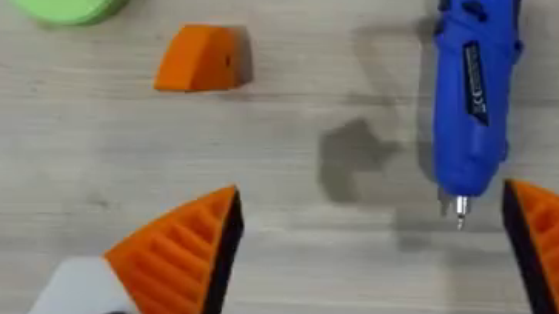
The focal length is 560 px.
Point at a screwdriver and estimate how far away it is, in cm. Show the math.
Pixel: (476, 39)
Endpoints: (436, 57), (517, 58)
Apparent size = sqrt((517 - 436)^2 + (58 - 57)^2) = 81 px
Actual size ≈ 5.0 cm
Depth = focal length * actual size / apparent size = 560 * 5.0 / 81 = 34.6 cm
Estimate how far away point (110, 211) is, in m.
0.41
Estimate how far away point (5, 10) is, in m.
0.39
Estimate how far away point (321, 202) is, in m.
0.40
